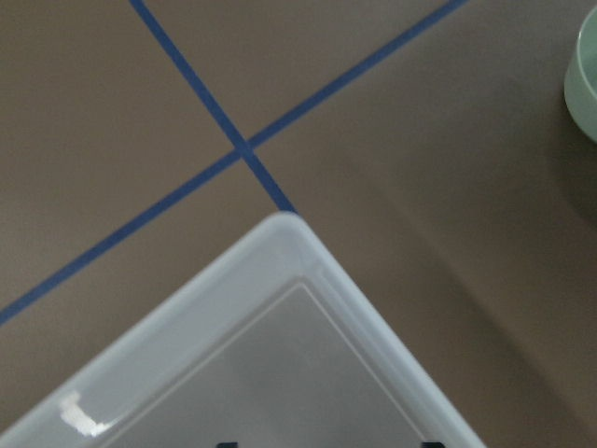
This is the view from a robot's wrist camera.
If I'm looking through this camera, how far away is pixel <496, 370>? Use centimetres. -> 30.0 centimetres from the camera.
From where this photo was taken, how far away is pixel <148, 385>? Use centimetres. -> Roughly 31.8 centimetres from the viewpoint.
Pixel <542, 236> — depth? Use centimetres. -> Around 32.3 centimetres.
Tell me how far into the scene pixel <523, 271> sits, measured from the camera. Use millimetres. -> Its depth is about 317 millimetres.
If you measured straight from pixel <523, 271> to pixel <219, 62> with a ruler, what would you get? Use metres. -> It comes to 0.309 metres.
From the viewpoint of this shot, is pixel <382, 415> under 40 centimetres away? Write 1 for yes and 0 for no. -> 1
